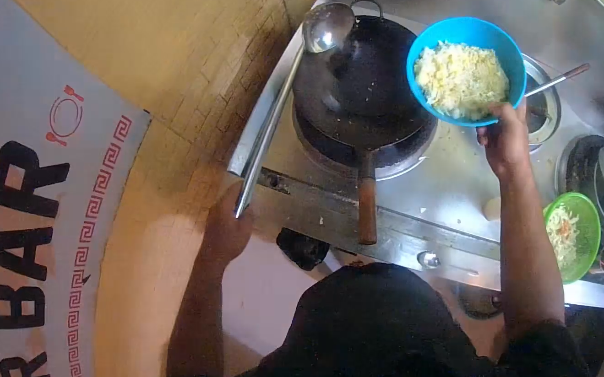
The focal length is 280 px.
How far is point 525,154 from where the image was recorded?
281mm

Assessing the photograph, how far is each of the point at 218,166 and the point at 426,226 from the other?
79.0 centimetres

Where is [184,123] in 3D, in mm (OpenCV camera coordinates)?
(-376, -193, 816)

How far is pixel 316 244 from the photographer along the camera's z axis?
3.700 feet

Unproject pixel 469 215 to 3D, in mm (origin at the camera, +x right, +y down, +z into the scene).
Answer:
(414, 74, 615)

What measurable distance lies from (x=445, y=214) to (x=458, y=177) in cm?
10.4

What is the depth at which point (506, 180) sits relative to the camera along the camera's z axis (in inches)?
12.27

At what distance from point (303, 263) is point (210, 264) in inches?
31.25

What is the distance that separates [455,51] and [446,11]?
0.535 metres

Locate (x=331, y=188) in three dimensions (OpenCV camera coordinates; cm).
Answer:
(7.4, 0.1, 69.7)

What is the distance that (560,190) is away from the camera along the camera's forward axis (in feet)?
1.758

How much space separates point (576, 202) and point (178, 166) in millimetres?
1173

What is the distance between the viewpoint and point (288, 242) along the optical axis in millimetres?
1160

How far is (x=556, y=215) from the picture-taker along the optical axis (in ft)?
1.696

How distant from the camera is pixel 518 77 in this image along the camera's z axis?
0.941 ft

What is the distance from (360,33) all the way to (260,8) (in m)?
0.459

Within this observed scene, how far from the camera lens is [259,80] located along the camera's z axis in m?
1.115

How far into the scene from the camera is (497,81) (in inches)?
12.75
